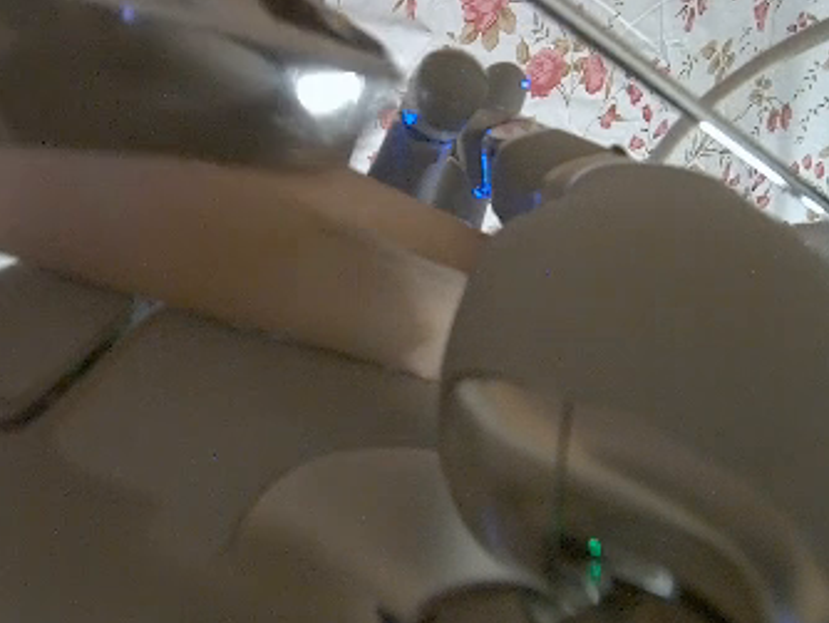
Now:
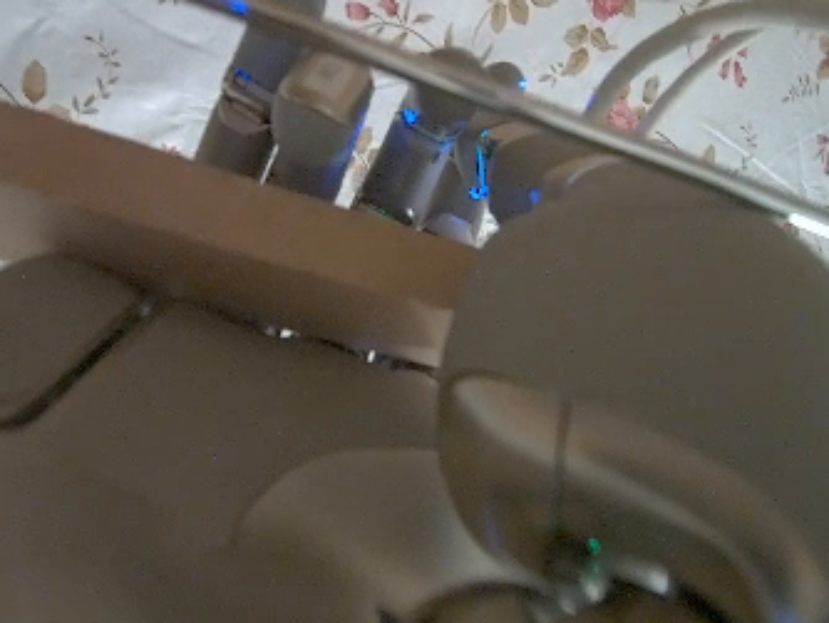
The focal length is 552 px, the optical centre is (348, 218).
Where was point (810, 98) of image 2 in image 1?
out of view
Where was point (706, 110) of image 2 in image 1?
out of view
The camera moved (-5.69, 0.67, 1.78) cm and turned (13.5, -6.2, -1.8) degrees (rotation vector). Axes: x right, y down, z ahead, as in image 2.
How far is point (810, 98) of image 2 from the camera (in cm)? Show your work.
In image 1: out of view, so can't triangulate
Depth by eye ~ 56.2 cm
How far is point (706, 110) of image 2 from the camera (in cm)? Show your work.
In image 1: out of view, so can't triangulate
Depth by eye ~ 52.8 cm
